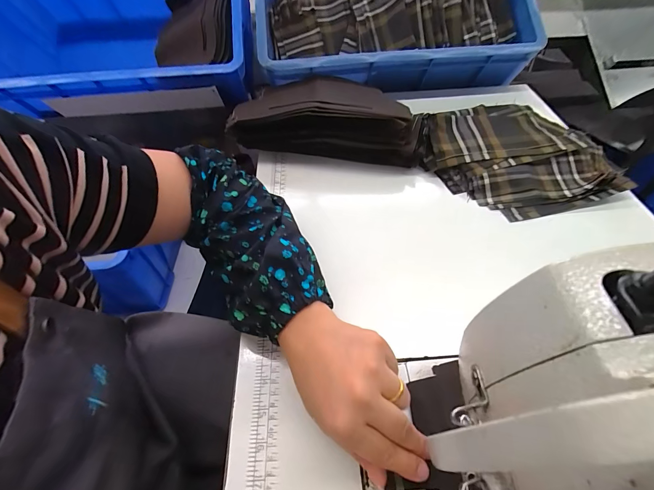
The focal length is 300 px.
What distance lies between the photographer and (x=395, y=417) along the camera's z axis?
0.703 feet

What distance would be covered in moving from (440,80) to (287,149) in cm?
35.0

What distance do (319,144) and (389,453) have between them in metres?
0.38

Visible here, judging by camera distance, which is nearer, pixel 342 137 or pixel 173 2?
pixel 342 137

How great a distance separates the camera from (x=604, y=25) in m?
0.86

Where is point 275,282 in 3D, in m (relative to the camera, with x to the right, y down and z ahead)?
(-0.045, 0.033, 0.265)

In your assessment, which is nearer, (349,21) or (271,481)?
(271,481)

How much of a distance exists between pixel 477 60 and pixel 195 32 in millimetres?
532

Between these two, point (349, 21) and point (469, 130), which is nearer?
point (469, 130)

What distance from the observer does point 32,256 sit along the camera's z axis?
204 millimetres

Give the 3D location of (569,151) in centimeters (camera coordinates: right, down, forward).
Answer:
(35.0, -13.5, 43.0)

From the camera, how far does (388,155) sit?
444 mm

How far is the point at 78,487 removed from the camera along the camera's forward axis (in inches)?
8.48

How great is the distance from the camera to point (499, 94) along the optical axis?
588mm

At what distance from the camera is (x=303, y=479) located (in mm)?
242

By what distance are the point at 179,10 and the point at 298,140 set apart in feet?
1.58

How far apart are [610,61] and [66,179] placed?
1144 millimetres

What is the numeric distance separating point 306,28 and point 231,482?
713 millimetres

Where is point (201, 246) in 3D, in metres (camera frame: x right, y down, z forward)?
(-0.136, 0.001, 0.324)

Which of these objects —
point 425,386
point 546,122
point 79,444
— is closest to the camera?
point 79,444

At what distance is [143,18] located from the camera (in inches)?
28.26

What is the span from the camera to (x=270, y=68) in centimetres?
52.1

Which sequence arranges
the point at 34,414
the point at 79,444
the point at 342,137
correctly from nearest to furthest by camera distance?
the point at 34,414
the point at 79,444
the point at 342,137
